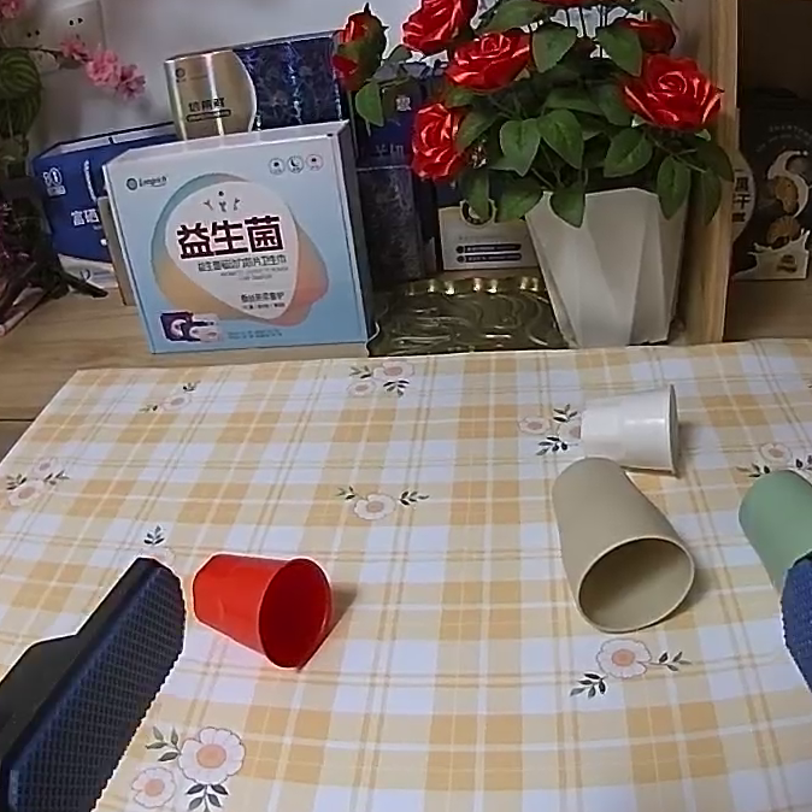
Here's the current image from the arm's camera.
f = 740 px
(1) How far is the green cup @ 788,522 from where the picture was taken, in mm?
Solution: 407 millimeters
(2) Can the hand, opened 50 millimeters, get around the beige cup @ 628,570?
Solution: no
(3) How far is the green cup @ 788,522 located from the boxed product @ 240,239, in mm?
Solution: 605 millimeters
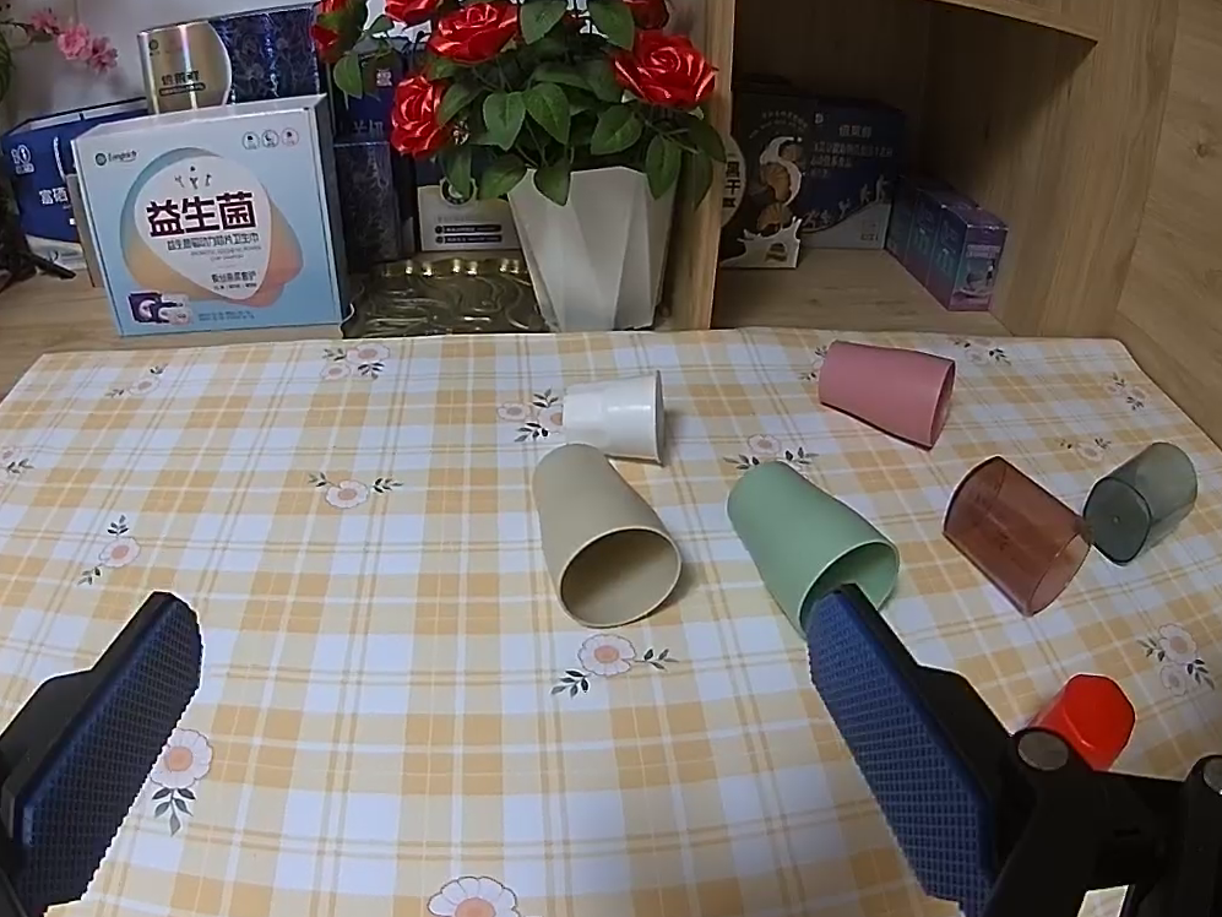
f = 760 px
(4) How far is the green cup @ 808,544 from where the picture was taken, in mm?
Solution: 378 millimeters
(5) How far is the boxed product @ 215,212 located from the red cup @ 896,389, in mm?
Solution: 652 millimeters
